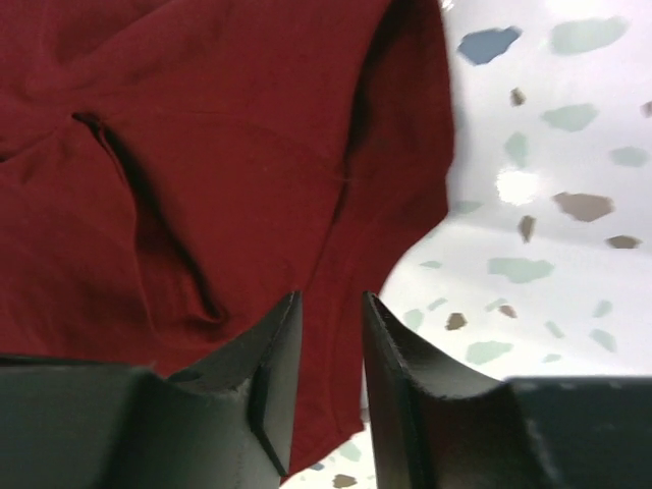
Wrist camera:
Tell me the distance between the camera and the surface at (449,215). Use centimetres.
18

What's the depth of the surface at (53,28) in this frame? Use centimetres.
17

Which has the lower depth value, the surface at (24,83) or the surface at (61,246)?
surface at (24,83)

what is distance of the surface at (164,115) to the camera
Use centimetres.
19

